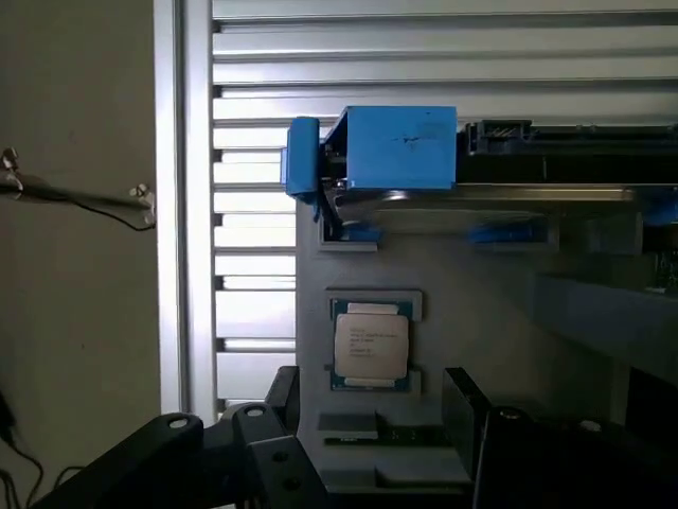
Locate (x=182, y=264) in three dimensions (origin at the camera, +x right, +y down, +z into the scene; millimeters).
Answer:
(-99, 3, 265)

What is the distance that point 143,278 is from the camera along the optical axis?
43.75 inches

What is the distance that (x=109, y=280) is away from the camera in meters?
1.119

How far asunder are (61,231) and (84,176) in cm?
16.2

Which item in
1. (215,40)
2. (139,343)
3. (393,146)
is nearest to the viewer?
(393,146)

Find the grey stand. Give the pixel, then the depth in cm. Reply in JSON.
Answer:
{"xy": [487, 309], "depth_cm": 25.1}

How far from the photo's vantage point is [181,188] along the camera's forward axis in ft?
0.865

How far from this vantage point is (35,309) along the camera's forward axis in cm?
113.9

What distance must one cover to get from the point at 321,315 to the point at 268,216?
7.0cm

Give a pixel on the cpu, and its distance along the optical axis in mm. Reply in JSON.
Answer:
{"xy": [370, 347], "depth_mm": 240}

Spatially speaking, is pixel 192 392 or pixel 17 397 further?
pixel 17 397

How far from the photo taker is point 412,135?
98mm

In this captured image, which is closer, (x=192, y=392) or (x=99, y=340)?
(x=192, y=392)

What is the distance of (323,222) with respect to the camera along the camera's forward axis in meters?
0.216

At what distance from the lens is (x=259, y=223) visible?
0.263 metres

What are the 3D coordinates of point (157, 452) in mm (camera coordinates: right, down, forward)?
(-37, 40, 85)

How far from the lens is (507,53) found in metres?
0.254

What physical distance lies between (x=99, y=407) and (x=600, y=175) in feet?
4.385

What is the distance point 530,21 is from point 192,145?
22.2 cm
